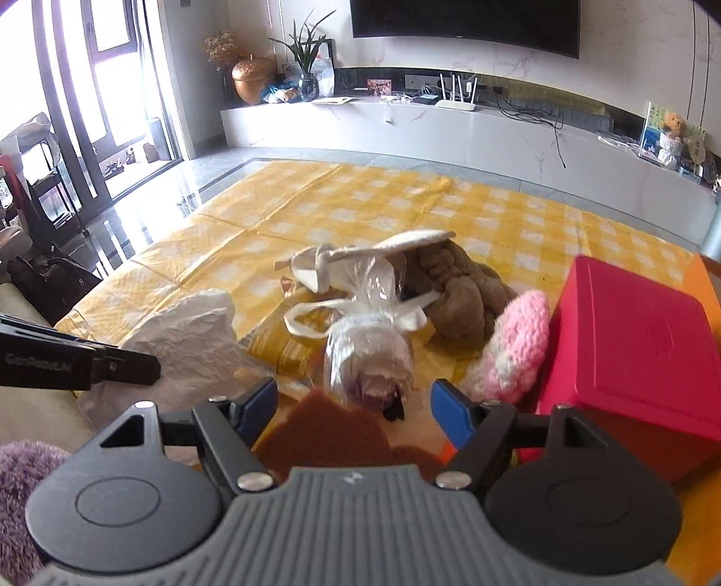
depth to the red box at x=631, y=342:
13 cm
the brown plush at x=455, y=288 to the spot at x=166, y=131 dist:
275 cm
camera depth of the low white TV bench at x=451, y=130:
149 cm
Euclidean the spot at x=426, y=404–the spot at x=554, y=125:
167 cm
